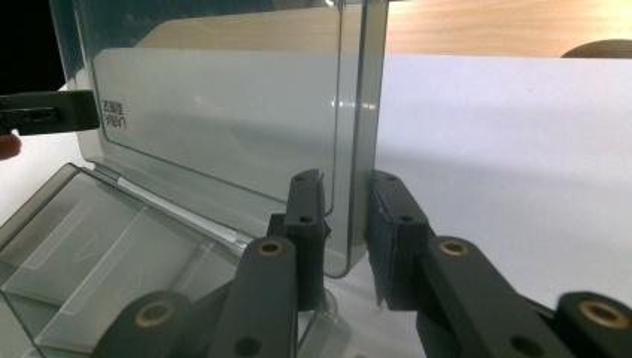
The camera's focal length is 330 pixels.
Depth estimate for the lid near (224,112), please. [m]
0.149
what depth is the surface at (608,185) at
[m]
0.121
How far is the surface at (209,73) to the lid near (224,112)? [m]
0.019
